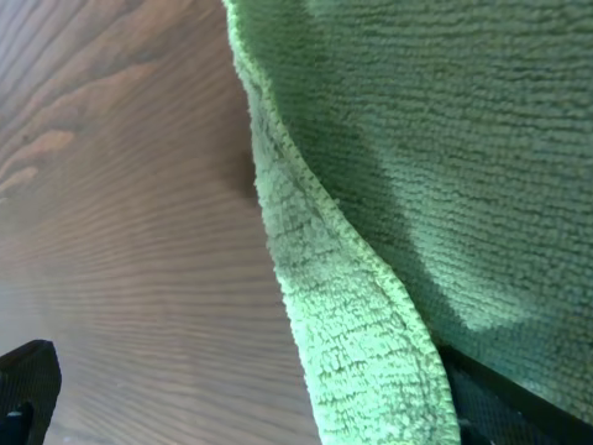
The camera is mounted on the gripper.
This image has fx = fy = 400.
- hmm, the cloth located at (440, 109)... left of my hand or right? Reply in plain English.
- For alignment with the cloth, the direction of travel is right.
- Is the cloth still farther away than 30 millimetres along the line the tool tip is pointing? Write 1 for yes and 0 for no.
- 0
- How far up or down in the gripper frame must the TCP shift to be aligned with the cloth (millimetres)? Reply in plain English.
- In the wrist camera image, the vertical offset of the cloth from the gripper's pointing line is 58 millimetres up.
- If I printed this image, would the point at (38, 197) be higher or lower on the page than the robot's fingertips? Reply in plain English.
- In the image, the point at (38, 197) appears higher than the robot's fingertips.
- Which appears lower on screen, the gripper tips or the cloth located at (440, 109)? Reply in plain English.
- In the photo, the gripper tips appear lower than the cloth located at (440, 109).
